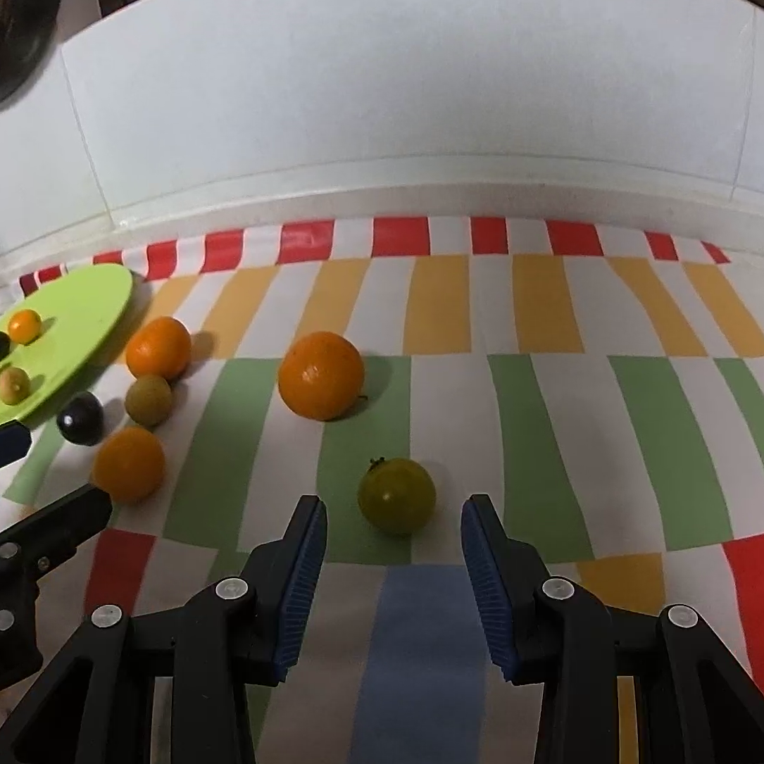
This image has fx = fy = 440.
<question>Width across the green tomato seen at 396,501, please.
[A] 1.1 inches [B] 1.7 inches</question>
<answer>A</answer>
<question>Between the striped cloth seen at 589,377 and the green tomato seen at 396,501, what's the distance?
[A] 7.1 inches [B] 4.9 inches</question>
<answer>B</answer>
